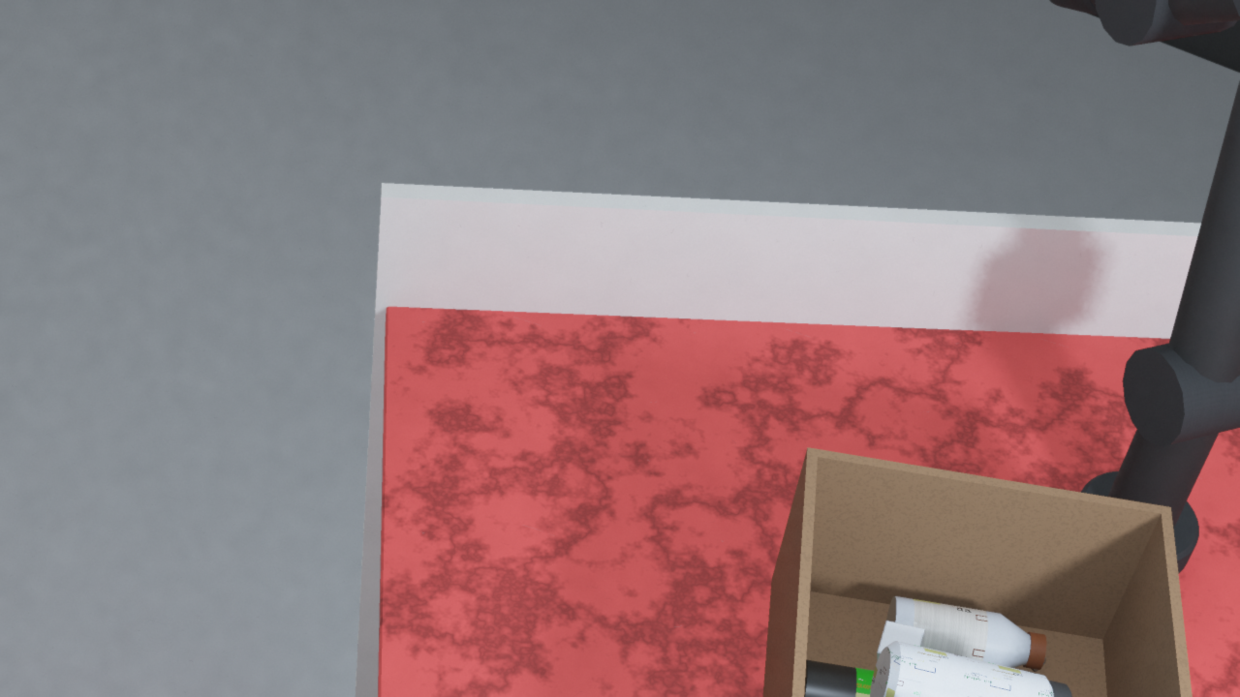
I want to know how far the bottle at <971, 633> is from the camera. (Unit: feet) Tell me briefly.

5.6 ft.

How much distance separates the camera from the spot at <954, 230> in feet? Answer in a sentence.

It's about 6.4 ft away.

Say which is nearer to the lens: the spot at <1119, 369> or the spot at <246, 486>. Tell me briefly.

Closer: the spot at <1119, 369>

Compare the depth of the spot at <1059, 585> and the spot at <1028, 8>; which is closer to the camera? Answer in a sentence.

The spot at <1059, 585> is closer.

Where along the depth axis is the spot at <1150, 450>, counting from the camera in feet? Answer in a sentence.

It's 5.8 ft away.

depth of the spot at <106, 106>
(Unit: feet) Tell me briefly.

11.0 ft from the camera.

